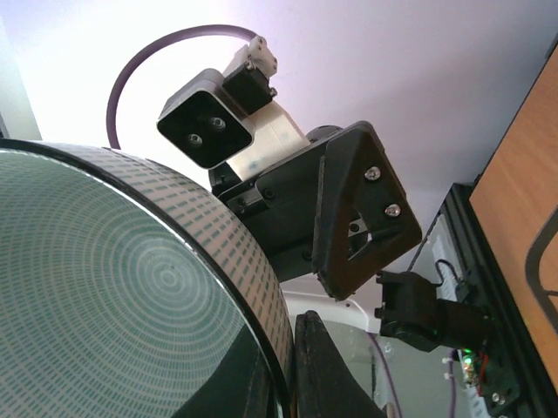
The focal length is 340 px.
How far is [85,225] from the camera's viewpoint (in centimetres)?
11.8

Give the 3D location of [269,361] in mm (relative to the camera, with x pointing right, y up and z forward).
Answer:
(-2, -31, 68)

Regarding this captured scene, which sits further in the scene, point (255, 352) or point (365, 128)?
point (365, 128)

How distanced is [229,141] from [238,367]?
0.135 m

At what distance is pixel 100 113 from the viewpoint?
2.332 ft

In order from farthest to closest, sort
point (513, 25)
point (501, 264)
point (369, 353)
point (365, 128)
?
1. point (369, 353)
2. point (513, 25)
3. point (501, 264)
4. point (365, 128)

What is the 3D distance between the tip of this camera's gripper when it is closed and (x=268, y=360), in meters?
0.028

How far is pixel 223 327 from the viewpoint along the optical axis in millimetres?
123

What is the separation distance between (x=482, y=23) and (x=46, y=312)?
635 mm

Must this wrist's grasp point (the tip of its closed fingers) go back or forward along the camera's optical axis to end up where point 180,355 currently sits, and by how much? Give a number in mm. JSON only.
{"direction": "forward", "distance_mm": 35}

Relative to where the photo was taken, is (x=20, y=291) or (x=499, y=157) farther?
(x=499, y=157)

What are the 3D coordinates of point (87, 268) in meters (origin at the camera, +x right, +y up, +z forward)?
(-0.071, -0.023, 0.126)

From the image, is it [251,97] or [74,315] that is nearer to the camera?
[74,315]

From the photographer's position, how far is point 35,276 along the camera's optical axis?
119mm

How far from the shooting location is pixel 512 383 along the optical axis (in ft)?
1.228

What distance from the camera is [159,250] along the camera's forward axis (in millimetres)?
126

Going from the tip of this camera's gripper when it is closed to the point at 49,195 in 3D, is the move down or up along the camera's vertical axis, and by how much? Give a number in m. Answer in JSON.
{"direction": "up", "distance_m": 0.036}

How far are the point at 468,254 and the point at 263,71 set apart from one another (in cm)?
50.1

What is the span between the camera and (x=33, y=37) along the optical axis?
0.634m

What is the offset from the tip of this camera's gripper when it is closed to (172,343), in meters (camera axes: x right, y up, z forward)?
(-0.043, -0.020, 0.036)

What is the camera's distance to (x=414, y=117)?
0.617 metres

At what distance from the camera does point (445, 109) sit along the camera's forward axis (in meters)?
0.595

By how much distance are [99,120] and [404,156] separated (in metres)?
0.636

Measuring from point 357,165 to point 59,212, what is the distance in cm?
11.4

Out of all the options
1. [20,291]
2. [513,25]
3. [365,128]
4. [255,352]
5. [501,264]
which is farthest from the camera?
[513,25]

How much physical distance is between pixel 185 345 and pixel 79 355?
0.039 meters

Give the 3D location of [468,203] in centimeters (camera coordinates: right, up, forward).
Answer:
(33.5, 0.7, 59.7)
